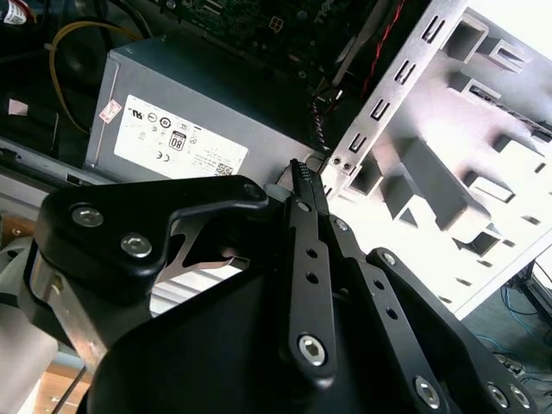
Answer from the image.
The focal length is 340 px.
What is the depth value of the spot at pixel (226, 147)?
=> 214 millimeters
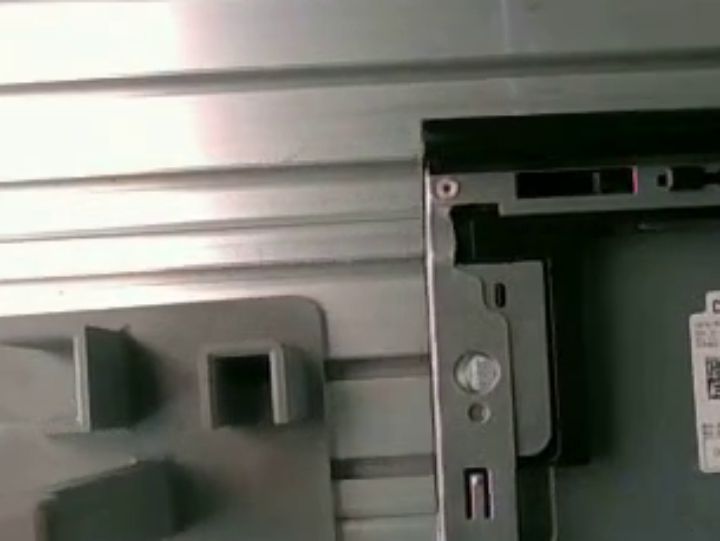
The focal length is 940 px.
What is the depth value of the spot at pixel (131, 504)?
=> 323 millimeters
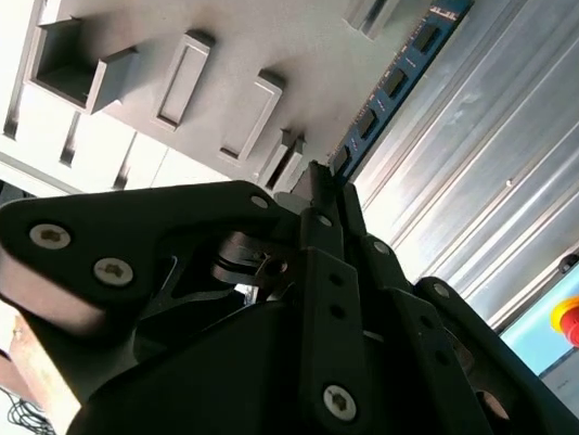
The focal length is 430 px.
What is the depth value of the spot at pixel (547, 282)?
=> 326 millimeters
